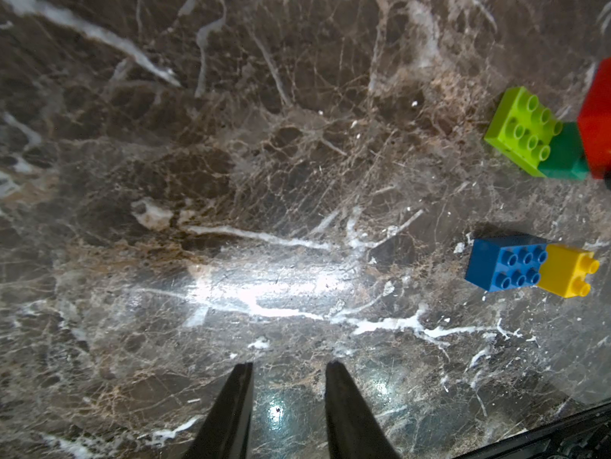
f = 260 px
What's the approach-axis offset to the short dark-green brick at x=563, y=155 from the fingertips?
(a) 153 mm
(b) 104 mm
b
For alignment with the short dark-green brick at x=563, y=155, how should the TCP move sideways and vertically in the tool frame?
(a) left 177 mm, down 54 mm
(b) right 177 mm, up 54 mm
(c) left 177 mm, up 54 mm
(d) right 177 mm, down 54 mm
b
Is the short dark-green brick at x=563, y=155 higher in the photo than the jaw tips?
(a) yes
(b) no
a
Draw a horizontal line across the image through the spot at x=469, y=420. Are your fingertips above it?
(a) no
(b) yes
b
